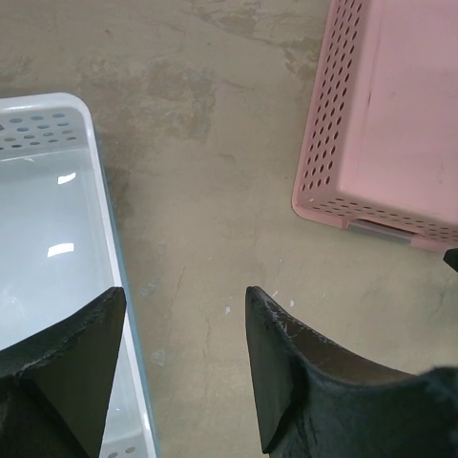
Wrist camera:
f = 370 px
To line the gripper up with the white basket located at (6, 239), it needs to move 172 millimetres left.
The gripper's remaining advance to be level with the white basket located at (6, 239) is 141 millimetres.
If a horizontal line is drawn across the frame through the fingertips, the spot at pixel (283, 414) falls below it.
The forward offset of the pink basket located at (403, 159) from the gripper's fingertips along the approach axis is 194 millimetres.
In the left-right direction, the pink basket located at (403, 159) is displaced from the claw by 191 millimetres right.
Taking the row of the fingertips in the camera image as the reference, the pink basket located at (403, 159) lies above it.
